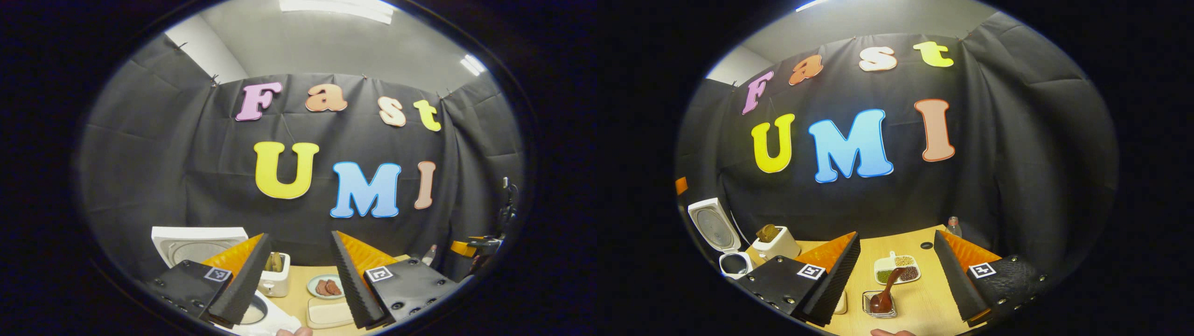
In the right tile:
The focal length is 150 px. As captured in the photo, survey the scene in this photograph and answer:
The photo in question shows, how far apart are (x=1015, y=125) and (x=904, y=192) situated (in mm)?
597

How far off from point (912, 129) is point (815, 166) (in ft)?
1.480

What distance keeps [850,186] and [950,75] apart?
782 mm

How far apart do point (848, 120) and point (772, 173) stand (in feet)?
1.571

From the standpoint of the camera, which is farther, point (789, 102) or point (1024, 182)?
point (789, 102)

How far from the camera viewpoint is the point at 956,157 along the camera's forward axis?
627 millimetres

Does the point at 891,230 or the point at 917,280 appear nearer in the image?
the point at 917,280

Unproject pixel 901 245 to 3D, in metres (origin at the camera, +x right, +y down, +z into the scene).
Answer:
(0.019, 0.357, 0.553)

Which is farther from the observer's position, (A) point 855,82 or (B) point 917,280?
(A) point 855,82

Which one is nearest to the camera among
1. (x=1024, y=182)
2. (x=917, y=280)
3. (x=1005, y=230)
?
(x=917, y=280)

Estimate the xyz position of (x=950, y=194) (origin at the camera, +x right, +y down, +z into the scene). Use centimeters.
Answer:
(24.8, 12.1, 64.8)

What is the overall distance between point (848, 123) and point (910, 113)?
10.37 inches

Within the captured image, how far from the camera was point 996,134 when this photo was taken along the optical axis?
1.828 feet

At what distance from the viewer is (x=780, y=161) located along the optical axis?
21.67 inches

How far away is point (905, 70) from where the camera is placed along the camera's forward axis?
56.9 cm

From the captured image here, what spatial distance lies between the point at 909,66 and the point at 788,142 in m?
0.712

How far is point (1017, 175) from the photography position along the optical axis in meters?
0.476

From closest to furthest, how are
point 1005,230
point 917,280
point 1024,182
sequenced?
point 917,280
point 1024,182
point 1005,230

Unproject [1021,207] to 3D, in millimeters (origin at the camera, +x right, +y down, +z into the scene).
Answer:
(514, 172, 441)

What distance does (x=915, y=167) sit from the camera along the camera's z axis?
24.15 inches

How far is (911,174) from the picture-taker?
615mm

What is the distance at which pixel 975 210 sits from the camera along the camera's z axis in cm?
64.2

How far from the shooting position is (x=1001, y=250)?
0.494 m
